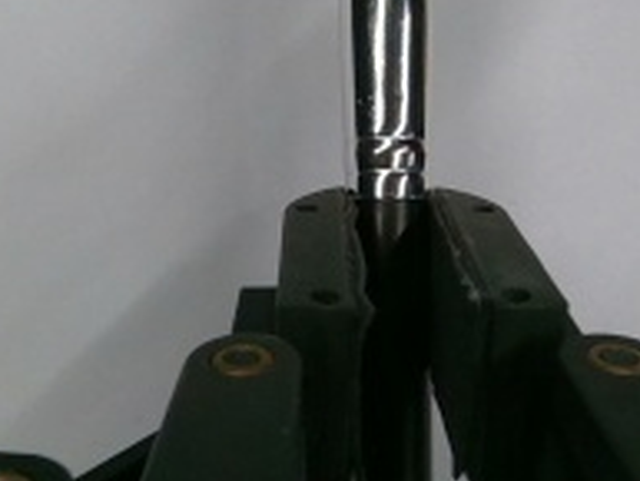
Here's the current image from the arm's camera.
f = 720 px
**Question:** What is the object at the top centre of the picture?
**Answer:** It is a shiny, silver-coloured metal cylinder with grooved bands near its lower end, resembling the ferrule of a brush.

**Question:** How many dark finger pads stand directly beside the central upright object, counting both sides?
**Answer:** There are two dark finger pads beside it.

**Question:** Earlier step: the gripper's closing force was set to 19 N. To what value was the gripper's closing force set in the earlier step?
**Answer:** 19 N

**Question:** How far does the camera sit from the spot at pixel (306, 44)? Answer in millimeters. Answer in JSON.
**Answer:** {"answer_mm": 153}

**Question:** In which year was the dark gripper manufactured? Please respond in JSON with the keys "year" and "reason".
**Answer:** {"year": null, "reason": "The year of manufacture cannot be determined from the photo."}

